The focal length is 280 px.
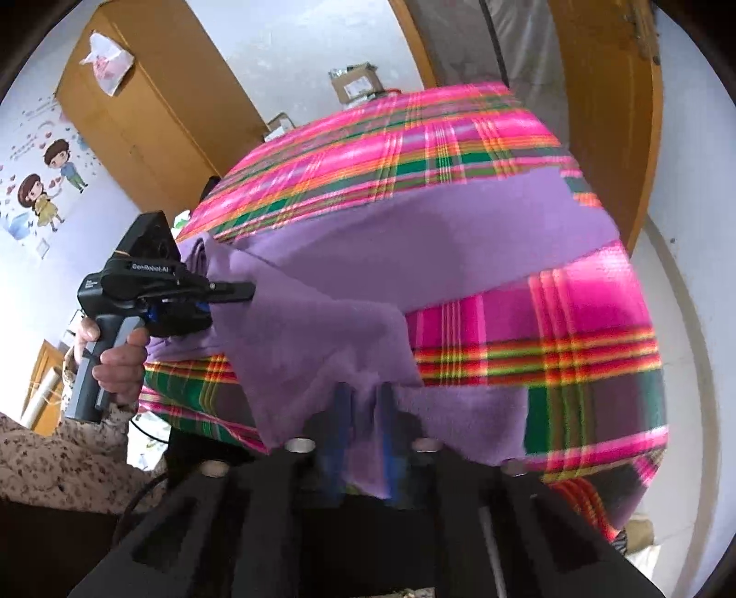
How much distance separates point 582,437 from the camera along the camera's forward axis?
109mm

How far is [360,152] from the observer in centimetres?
39.8

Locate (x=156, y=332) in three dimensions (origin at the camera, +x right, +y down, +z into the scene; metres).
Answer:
(-0.223, 0.017, 0.240)

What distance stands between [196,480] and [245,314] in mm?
193

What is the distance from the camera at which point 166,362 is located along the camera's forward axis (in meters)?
0.285

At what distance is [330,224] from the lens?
11.15 inches

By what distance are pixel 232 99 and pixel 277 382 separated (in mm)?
1698

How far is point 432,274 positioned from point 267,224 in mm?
266

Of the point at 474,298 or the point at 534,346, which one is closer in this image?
the point at 534,346

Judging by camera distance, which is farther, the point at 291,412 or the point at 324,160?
the point at 324,160

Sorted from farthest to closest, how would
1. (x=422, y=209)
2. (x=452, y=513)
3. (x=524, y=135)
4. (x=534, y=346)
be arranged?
(x=524, y=135)
(x=422, y=209)
(x=534, y=346)
(x=452, y=513)

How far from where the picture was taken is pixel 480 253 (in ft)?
0.659

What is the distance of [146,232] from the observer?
0.208 metres

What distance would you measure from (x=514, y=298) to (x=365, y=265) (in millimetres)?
122

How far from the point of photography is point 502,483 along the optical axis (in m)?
0.063

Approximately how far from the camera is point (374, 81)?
3.370ft

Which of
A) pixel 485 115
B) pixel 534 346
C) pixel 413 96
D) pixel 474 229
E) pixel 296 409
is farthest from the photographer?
pixel 413 96

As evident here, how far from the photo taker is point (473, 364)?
0.160 m

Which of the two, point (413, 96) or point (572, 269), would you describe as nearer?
point (572, 269)

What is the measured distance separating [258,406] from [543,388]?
0.190 metres

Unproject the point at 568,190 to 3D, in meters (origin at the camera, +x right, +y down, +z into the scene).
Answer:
(0.188, -0.118, 0.196)

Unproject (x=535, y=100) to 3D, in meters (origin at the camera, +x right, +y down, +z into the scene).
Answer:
(1.006, -1.287, 1.088)

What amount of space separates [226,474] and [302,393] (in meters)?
0.122
